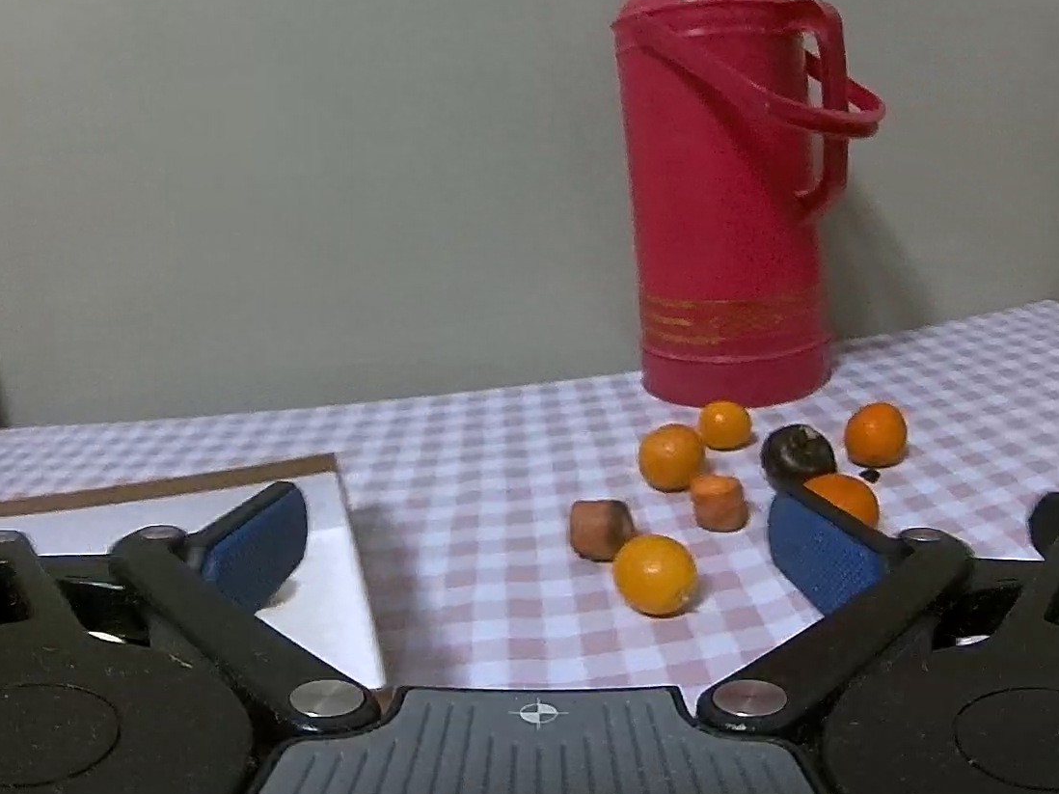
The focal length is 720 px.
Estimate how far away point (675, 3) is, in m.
0.457
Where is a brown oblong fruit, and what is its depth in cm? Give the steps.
Position in the image: (601, 529)
Opposite edges: (568, 531), (637, 531)
Size in pixels = 637 − 568 = 69 px
True size ≈ 3.3 cm
Depth = focal length × true size / size in pixels = 720 × 3.3 / 69 = 34.4 cm
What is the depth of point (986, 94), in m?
0.615
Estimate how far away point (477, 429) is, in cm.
51.8
